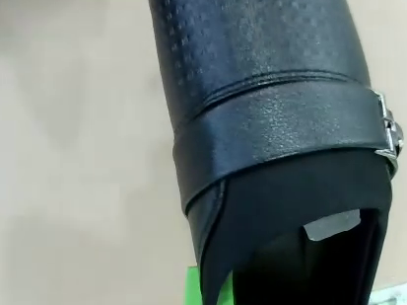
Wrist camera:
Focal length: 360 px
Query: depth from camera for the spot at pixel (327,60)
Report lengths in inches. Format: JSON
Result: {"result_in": 4.1}
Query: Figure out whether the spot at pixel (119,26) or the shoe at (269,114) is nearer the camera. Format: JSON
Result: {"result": "shoe at (269,114)"}
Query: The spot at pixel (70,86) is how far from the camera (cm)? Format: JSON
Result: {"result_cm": 33.0}
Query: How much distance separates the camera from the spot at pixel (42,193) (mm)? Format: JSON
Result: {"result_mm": 341}
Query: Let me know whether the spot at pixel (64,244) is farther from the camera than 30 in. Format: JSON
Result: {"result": false}
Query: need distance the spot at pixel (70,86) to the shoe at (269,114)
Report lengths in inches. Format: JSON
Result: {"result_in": 11.0}
